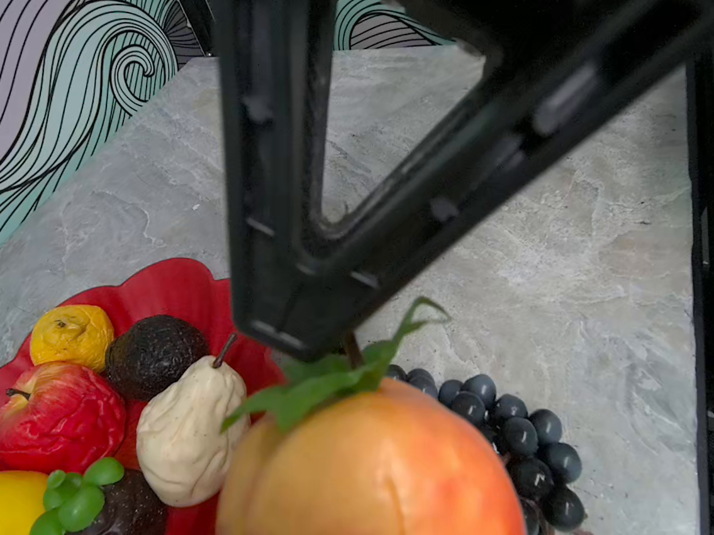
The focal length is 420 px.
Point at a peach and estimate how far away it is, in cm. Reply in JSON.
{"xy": [373, 529], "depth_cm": 5.4}
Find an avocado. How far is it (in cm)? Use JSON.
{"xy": [151, 354], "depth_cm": 28.6}
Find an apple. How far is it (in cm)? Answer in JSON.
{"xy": [58, 424], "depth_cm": 26.5}
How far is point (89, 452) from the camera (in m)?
0.279
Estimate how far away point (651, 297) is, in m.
0.284
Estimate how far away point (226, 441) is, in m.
0.243
